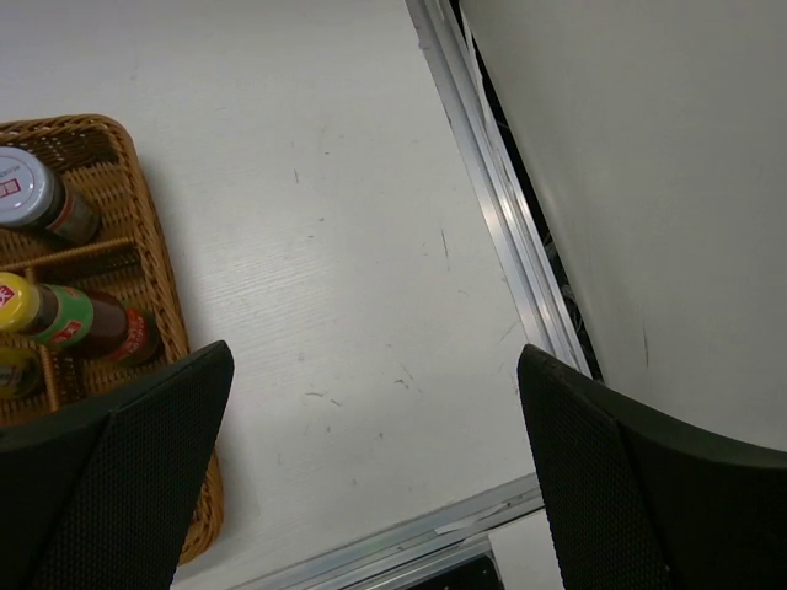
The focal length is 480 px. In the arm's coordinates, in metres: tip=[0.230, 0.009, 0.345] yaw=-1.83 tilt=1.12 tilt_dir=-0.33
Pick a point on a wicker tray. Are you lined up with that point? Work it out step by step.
Wicker tray: pixel (86, 148)
Where the gripper would land if lowered vertically: (338, 395)
Error right in the image ≈ -0.247 m
Error up in the image ≈ 0.224 m
Image right, in the arm's axes = (cos(yaw), sin(yaw)) = (cos(-1.83), sin(-1.83)) = (-0.256, -0.967)
Image up, in the arm's axes = (-sin(yaw), cos(yaw)) = (0.967, -0.256)
Move = error right * image right + error up * image up = -0.247 * (-0.256, -0.967) + 0.224 * (0.967, -0.256) = (0.280, 0.182) m
Goal = tip + move = (0.230, 0.009) + (0.280, 0.182) = (0.510, 0.191) m
Distance to move = sqrt(0.280^2 + 0.182^2) = 0.334 m
Lined up (within 0.02 m)? 0.334 >= 0.02, so no
